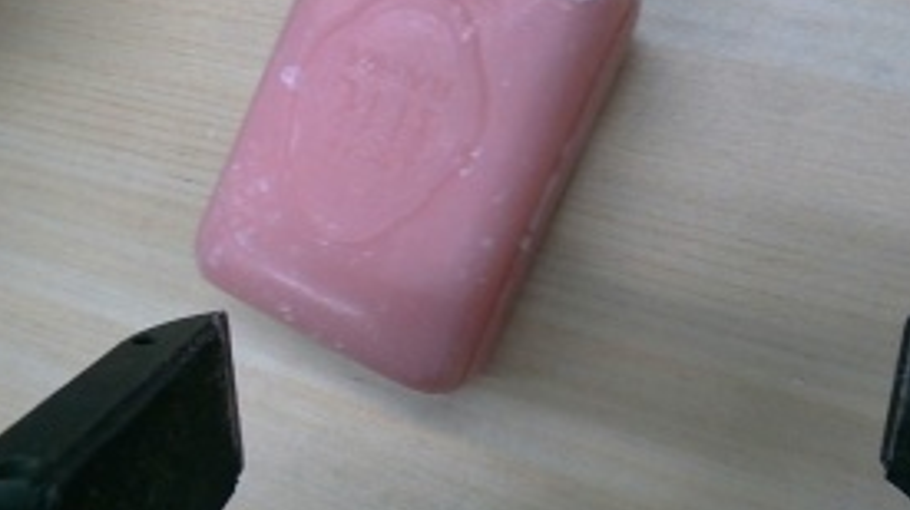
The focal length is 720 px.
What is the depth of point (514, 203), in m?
0.112
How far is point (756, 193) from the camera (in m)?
0.130
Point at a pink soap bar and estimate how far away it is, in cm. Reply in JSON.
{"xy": [458, 34], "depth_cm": 11.2}
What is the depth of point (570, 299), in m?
0.137
